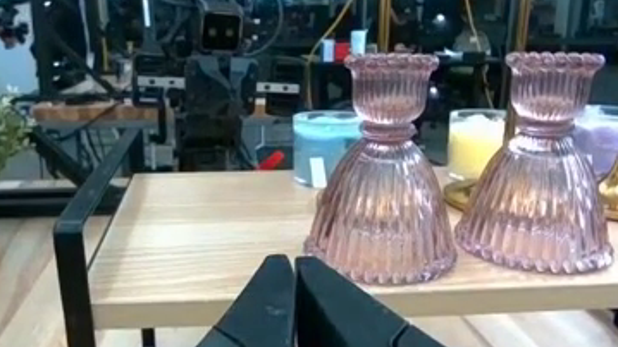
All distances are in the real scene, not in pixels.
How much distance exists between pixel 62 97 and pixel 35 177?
983 millimetres

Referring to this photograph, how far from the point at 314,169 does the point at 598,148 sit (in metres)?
0.17

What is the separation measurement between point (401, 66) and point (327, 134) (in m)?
0.13

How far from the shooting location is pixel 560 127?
10.23 inches

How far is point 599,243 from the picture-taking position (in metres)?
0.26

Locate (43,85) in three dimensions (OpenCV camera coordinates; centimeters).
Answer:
(-91.5, -30.6, 186.2)

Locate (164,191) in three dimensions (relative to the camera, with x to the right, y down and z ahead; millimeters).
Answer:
(-93, 12, 352)

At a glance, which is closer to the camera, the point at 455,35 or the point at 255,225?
the point at 255,225

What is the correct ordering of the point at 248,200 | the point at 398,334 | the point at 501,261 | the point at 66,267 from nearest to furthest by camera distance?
the point at 398,334
the point at 66,267
the point at 501,261
the point at 248,200

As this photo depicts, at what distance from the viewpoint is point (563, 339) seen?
47.7cm

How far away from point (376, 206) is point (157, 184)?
0.18 m

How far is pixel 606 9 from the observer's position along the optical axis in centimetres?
476.6

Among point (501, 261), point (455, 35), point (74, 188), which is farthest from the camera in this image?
point (455, 35)

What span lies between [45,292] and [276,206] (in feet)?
1.02

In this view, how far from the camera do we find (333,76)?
12.593 feet

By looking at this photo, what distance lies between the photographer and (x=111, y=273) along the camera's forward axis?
0.23 meters

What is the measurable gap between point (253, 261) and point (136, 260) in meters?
0.05

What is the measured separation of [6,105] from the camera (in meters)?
0.59

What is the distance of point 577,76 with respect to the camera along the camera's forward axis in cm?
25.3

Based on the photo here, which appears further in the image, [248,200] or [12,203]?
[12,203]

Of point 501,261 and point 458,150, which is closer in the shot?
point 501,261

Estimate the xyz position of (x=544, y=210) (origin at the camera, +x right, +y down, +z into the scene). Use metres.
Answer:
(0.101, 0.016, 0.255)

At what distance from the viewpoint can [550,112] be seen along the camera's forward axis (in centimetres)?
25.8
